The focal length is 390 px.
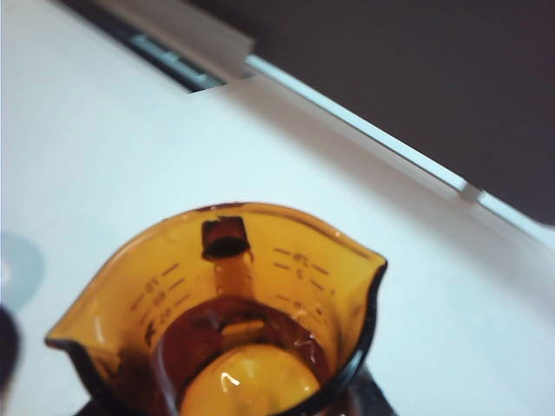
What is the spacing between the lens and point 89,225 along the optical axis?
0.960 ft

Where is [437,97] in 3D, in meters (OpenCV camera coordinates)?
(0.161, -0.114, 0.412)

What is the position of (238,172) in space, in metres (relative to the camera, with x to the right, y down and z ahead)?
(-0.043, -0.034, 0.383)

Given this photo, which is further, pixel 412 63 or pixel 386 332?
pixel 412 63

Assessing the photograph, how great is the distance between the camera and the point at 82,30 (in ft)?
1.711

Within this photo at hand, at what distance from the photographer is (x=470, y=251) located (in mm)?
384

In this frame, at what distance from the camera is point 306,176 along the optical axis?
406 millimetres

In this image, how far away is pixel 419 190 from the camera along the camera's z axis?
1.442 feet

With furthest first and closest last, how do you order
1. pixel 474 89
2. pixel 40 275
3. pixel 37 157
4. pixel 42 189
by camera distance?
1. pixel 474 89
2. pixel 37 157
3. pixel 42 189
4. pixel 40 275

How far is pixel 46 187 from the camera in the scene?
0.308m

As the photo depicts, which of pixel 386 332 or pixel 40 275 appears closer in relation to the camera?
pixel 40 275

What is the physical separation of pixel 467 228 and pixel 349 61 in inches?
8.88

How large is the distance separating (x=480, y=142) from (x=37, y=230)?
40.4cm

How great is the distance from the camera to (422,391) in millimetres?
265

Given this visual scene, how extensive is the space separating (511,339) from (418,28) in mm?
297

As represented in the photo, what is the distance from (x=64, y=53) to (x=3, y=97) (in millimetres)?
119

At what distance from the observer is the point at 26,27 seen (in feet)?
1.620
